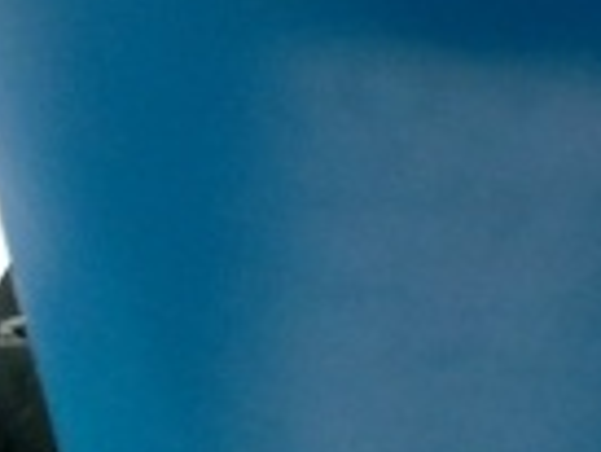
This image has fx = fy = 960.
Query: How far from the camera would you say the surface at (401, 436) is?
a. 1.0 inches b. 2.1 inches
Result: b. 2.1 inches
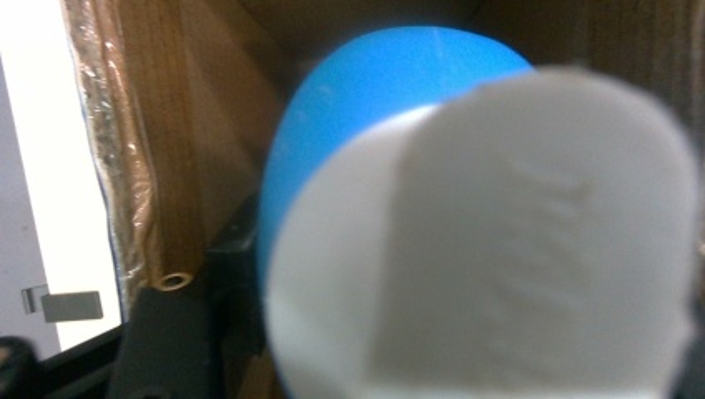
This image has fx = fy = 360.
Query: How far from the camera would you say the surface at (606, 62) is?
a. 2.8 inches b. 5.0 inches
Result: a. 2.8 inches
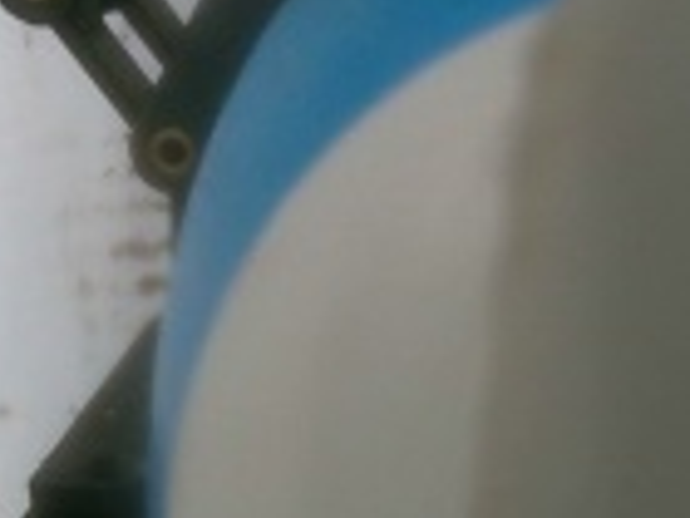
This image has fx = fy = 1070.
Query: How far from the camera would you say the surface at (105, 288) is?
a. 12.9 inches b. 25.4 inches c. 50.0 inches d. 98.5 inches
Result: a. 12.9 inches
